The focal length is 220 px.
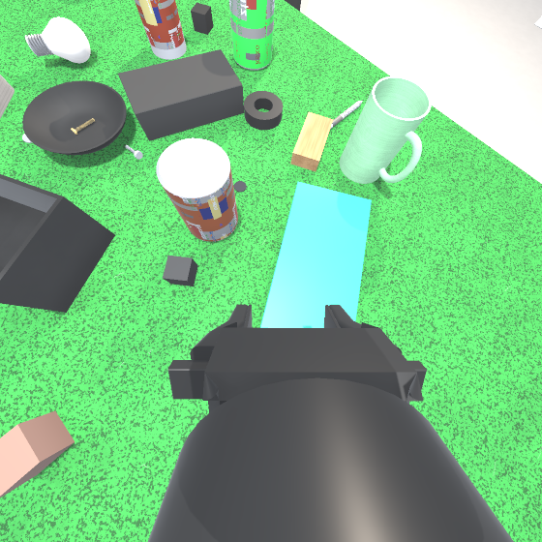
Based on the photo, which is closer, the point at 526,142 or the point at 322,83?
the point at 322,83

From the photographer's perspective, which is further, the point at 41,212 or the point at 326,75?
the point at 326,75

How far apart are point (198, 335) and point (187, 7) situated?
2.191 ft

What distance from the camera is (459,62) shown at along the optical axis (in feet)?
4.92

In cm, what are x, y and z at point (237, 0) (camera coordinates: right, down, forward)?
(-5.1, -41.2, 34.0)

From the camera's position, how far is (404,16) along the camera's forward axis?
161.3cm

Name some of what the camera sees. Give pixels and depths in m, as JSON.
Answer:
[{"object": "mug", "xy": [385, 131], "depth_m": 0.276}, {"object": "cube", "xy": [31, 449], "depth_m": 0.204}, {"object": "can", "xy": [199, 187], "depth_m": 0.217}, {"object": "coin", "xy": [240, 186], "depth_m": 0.346}, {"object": "bolt", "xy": [135, 153], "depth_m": 0.341}, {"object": "block", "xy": [180, 270], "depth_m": 0.273}]

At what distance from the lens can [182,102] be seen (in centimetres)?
33.2

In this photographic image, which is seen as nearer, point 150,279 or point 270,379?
point 270,379

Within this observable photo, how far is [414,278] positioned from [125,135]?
19.77 inches

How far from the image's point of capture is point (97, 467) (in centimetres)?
23.6

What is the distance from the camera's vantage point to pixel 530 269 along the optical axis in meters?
0.34

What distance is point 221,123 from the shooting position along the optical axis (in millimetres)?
383

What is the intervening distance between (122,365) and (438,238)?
472 millimetres

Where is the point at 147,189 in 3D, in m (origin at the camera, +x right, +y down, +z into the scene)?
(-0.186, -0.123, 0.337)

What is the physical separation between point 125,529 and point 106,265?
0.29m

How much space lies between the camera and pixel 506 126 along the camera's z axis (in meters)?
1.35

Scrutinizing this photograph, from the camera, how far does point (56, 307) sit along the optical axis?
0.863ft
